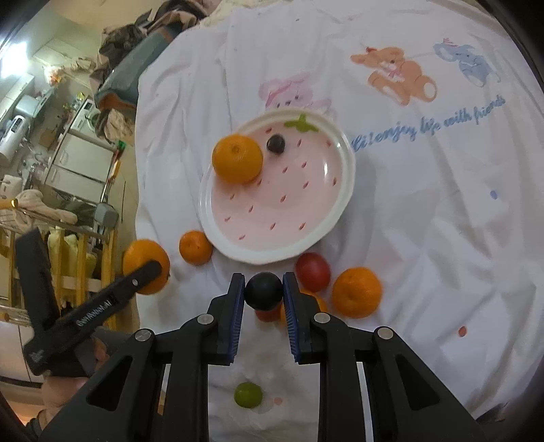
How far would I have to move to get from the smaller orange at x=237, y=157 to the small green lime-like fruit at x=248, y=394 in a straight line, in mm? About 258 millimetres.
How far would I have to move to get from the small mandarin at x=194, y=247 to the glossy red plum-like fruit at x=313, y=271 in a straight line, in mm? About 141 millimetres.
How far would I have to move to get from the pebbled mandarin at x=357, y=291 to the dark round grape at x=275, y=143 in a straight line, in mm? About 192 millimetres.
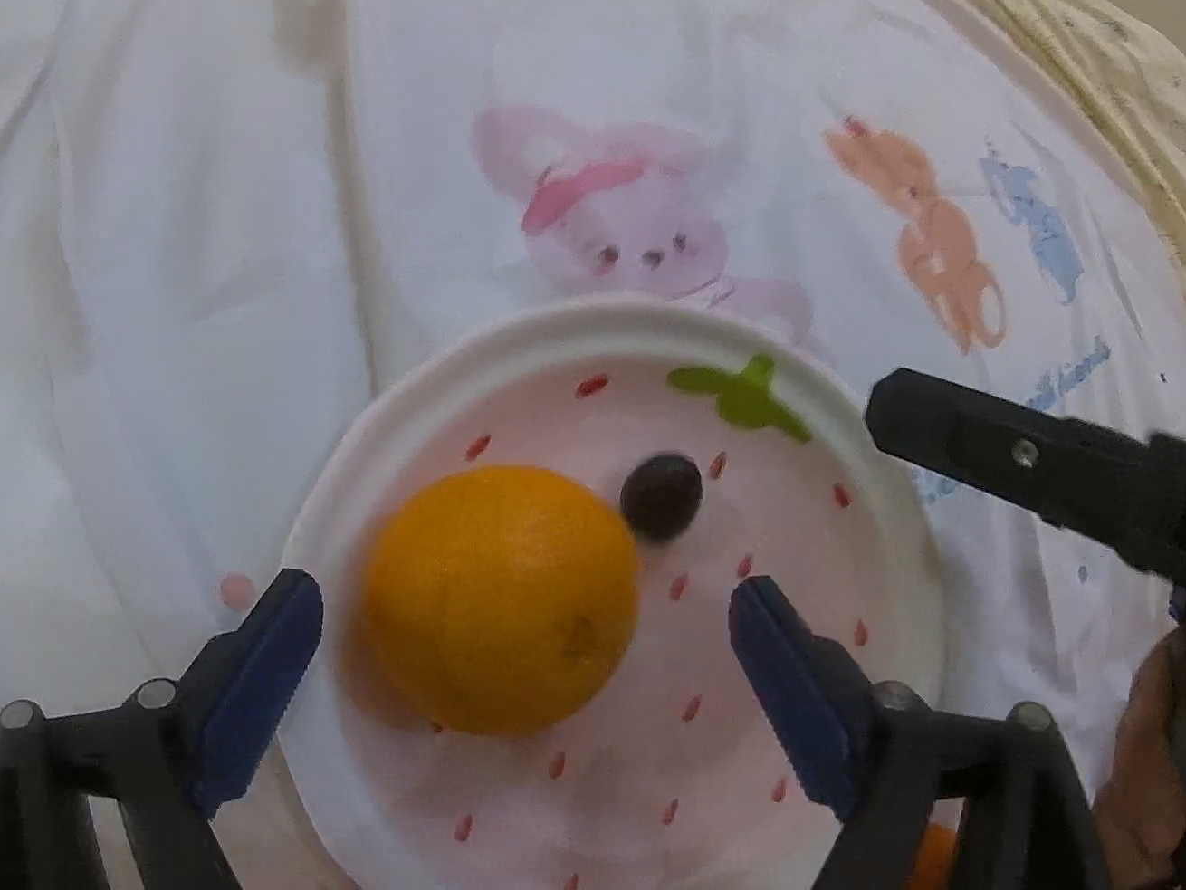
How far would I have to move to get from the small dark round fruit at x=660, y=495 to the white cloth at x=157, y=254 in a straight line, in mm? About 169 millimetres.
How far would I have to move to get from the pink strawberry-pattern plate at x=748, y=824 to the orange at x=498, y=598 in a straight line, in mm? About 121 millimetres.
